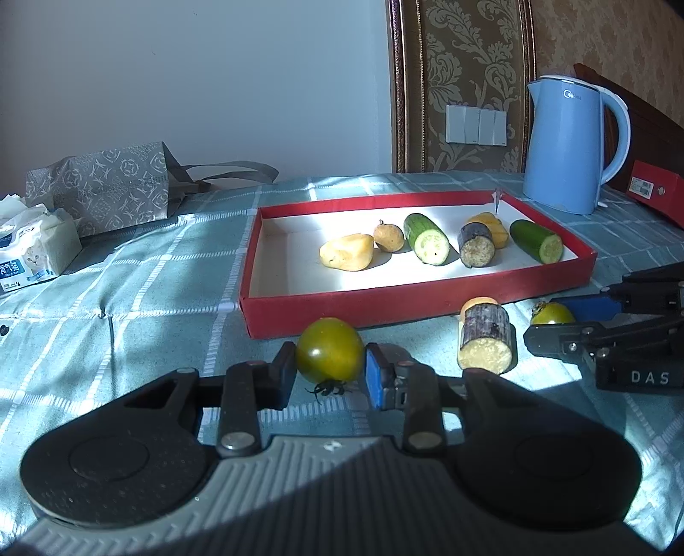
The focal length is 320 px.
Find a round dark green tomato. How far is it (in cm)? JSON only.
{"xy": [330, 351], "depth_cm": 13.2}
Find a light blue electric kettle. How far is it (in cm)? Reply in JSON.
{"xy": [573, 146], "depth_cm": 37.9}
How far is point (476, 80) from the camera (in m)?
0.58
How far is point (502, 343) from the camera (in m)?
0.16
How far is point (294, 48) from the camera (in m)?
0.57
